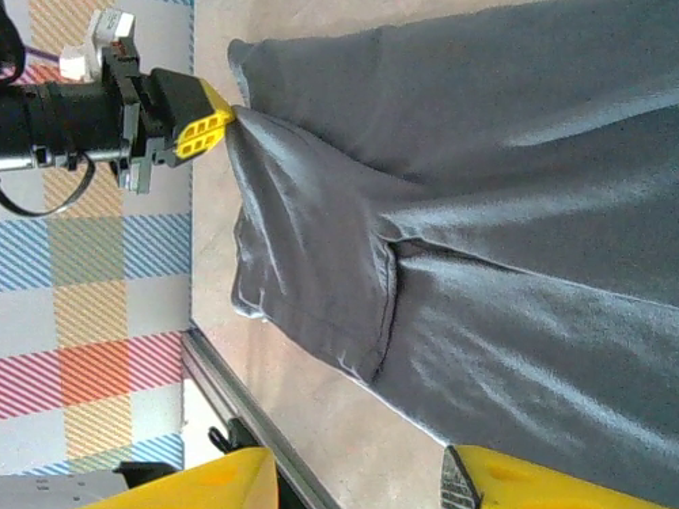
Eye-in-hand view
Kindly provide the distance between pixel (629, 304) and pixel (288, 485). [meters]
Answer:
~0.385 meters
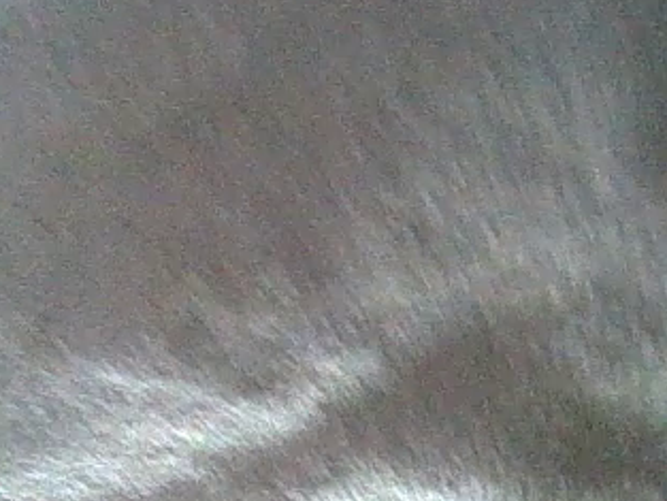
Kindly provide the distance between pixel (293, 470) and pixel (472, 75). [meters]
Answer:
~0.061 meters
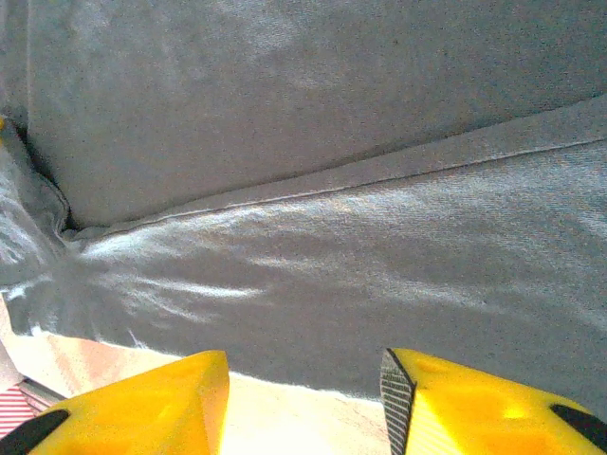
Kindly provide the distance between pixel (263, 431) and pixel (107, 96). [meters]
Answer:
~0.259 meters
